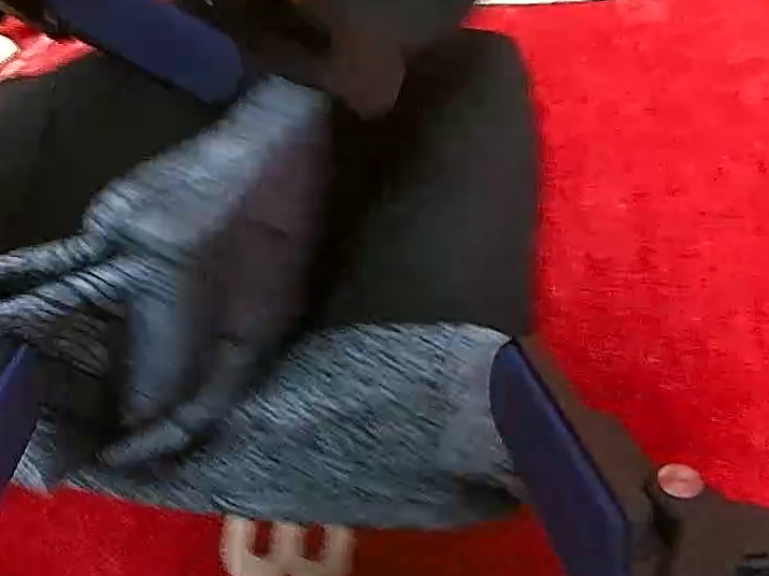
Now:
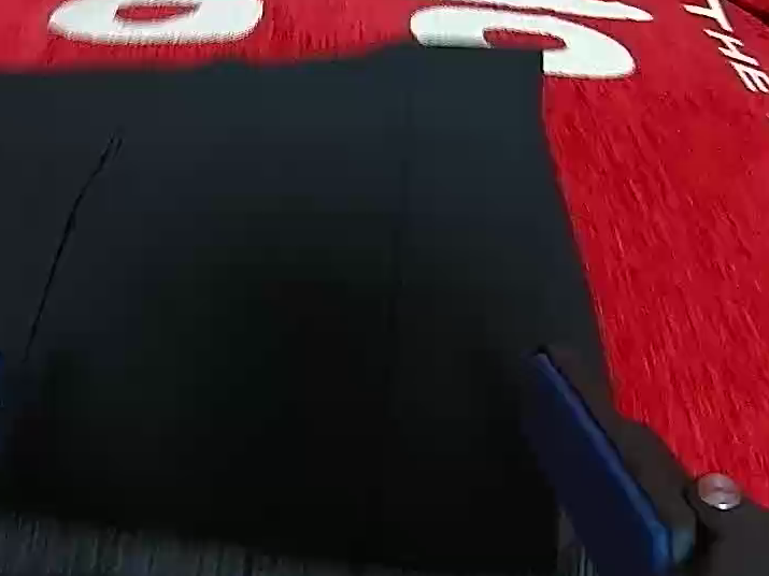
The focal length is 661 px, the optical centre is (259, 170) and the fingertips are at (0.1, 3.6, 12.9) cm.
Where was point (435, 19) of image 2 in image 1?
out of view
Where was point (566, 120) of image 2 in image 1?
[594, 34]
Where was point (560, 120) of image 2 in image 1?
[589, 35]
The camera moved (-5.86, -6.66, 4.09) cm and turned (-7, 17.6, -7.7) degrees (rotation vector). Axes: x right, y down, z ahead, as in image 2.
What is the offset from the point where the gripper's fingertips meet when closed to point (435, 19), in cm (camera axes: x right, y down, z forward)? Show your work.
Same point in image 1: out of view, so can't triangulate
Depth ≈ 34.5 cm
Right of the camera ≈ 9.6 cm
Down from the camera ≈ -8.2 cm
From the fingertips = (right, down, depth) − fingertips = (9.6, -8.2, 34.5) − (0.1, 3.6, 12.9) = (9.5, -11.8, 21.6) cm
Between the fingers? no
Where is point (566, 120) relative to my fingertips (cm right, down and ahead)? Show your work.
Same point in image 1: (594, 34)
Lens distortion: too large to triangulate
Depth ≈ 28.5 cm
Right of the camera ≈ 14.4 cm
Down from the camera ≈ -2.3 cm
From the fingertips = (right, down, depth) − fingertips = (14.4, -2.3, 28.5) − (0.1, 3.6, 12.9) = (14.3, -5.9, 15.6) cm
Between the fingers? no
